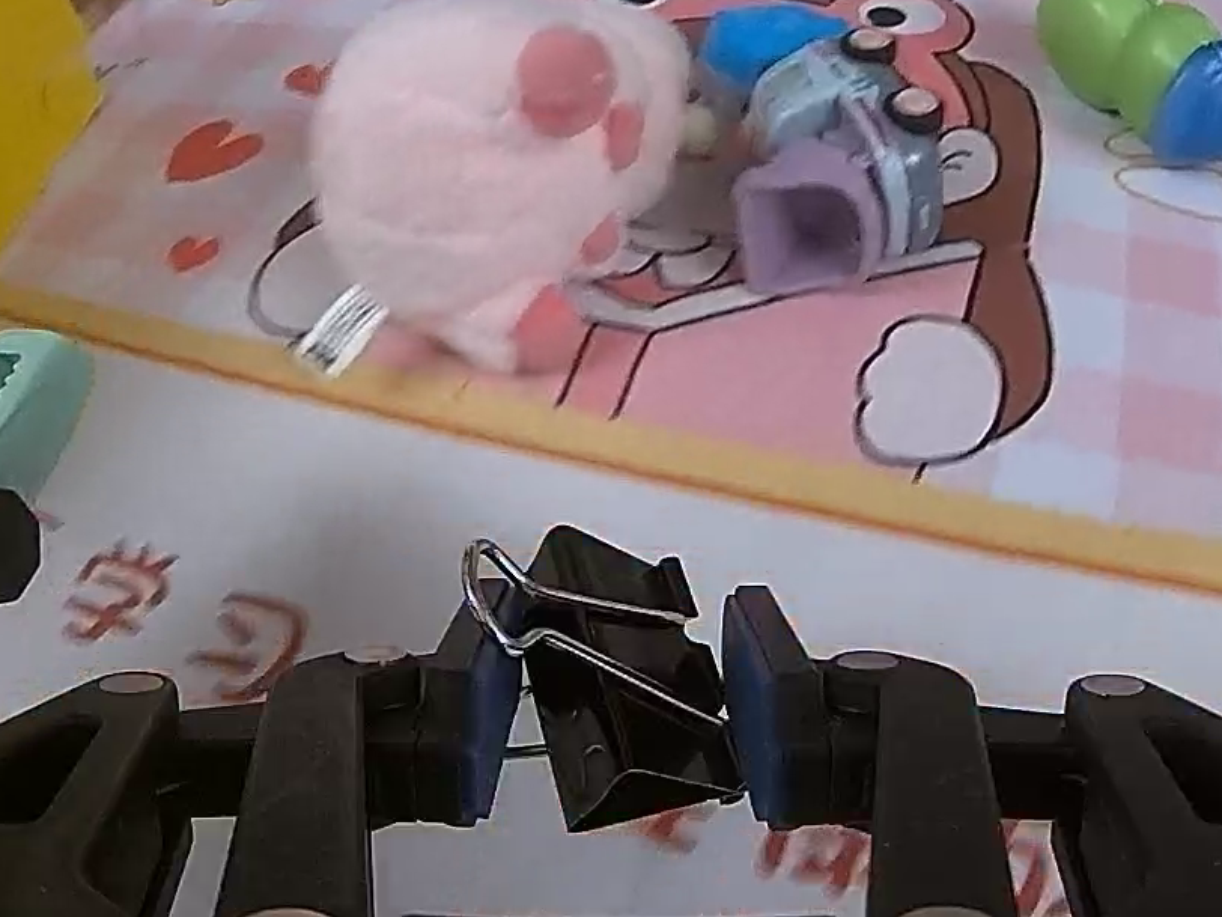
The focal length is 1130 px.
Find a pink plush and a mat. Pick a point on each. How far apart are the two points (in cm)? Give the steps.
Pink plush: pixel (476, 172), depth: about 23.0 cm
Mat: pixel (1183, 398), depth: about 24.0 cm
Gap across the image: about 16.9 cm
Depth gap = 24.0 - 23.0 = 1.0 cm
Total distance = sqrt(gap across the image^2 + depth gap^2) = sqrt(16.9^2 + 1.0^2) = 16.9 cm
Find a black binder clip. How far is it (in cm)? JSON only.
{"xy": [626, 684], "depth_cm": 12.7}
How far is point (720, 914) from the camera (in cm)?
17.3
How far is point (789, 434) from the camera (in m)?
0.245
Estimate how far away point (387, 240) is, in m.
0.239
